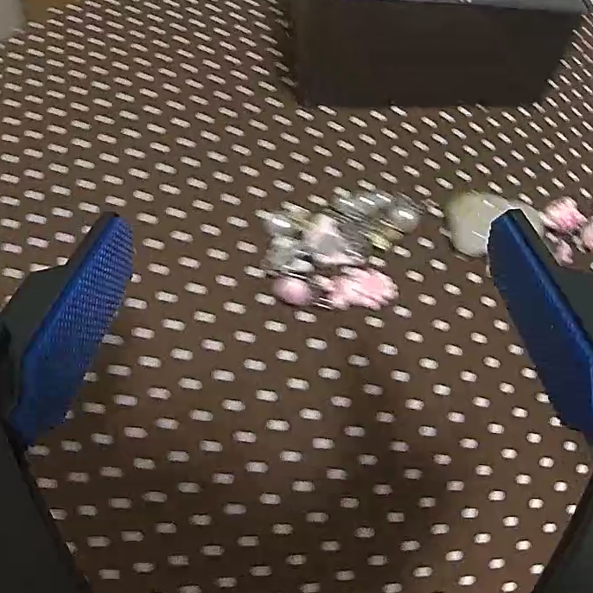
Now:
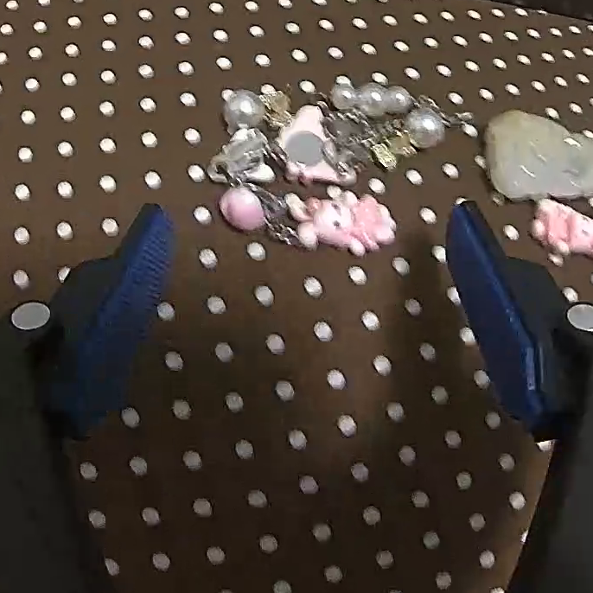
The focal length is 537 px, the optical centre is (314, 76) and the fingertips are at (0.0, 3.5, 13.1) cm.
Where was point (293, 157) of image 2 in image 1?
[317, 251]
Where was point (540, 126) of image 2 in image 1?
[486, 200]
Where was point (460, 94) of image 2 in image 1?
[424, 186]
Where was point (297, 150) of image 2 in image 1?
[320, 246]
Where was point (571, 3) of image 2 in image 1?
[502, 97]
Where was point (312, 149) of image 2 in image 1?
[330, 244]
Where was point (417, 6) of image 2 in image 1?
[385, 124]
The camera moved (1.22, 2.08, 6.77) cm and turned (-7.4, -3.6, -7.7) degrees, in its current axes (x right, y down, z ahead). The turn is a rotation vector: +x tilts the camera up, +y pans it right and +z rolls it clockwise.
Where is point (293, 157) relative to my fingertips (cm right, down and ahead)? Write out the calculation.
In image 1: (317, 251)
Lens distortion: small
With the camera's turn undone = (317, 251) rotated by (7.4, 3.6, 7.7) degrees = (332, 178)
Shift in x = 332 - 293 = 39 px
Pixels from centre = 332 - 314 = 18 px
Depth = (focal length * move right - pixels from centre * move ahead) / shift = (537 * 1.22 - 18 * 6.77) / 39 = (655.14 - 121.86) / 39 = 533.28 / 39 = 13.7 cm
Right of the camera = (x - centre x) * depth / focal length = (293 - 314) * 13.7 / 537 = -0.5 cm
Down from the camera = (y - centre y) * depth / focal length = (157 - 76) * 13.7 / 537 = 2.1 cm
Offset = (right, down, depth) - fingertips = (-0.5, 2.1, 13.7) - (0.0, 3.5, 13.1) = (-0.5, -1.4, 0.6) cm
Is that point where the fingertips would close? maybe
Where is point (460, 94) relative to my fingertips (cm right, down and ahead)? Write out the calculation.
In image 1: (424, 186)
Lens distortion: too large to triangulate
Depth by eye ≈ 17.2 cm
Right of the camera = (x - centre x) * depth / focal length = (460 - 314) * 17.2 / 537 = 4.7 cm
Down from the camera = (y - centre y) * depth / focal length = (94 - 76) * 17.2 / 537 = 0.6 cm
Offset = (right, down, depth) - fingertips = (4.7, 0.6, 17.2) - (0.0, 3.5, 13.1) = (4.7, -2.9, 4.1) cm
Is that point where the fingertips would close? no
